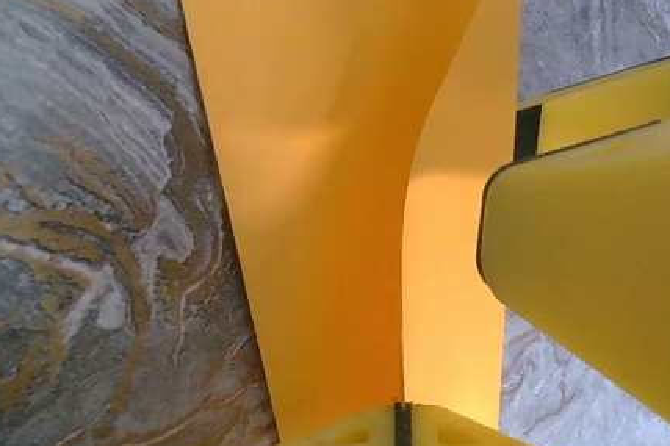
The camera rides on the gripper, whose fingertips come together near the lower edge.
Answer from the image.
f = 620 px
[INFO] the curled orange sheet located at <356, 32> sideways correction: left by 0.8 cm
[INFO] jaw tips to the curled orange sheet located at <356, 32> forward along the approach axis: 3.7 cm
